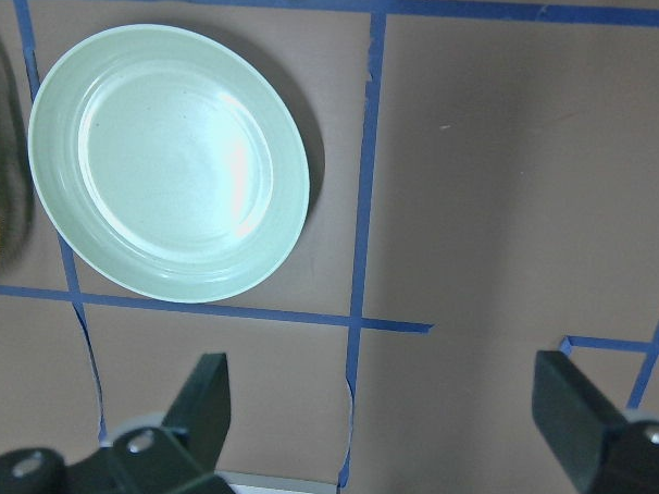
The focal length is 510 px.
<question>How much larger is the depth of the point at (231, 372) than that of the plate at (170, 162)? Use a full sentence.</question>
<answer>Taking the plate at (170, 162) as the reference, the point at (231, 372) is farther away by 8.6 cm.</answer>
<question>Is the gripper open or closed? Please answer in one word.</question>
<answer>Open</answer>
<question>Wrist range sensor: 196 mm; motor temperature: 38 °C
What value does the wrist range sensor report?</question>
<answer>196 mm</answer>
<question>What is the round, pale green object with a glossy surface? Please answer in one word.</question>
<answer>Plate</answer>
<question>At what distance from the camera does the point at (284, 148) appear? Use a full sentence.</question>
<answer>The point at (284, 148) sits 34.6 cm from the camera.</answer>
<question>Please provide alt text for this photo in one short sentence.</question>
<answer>A pale green plate rests on a brown surface marked with blue tape, viewed between two dark gripper fingers.</answer>
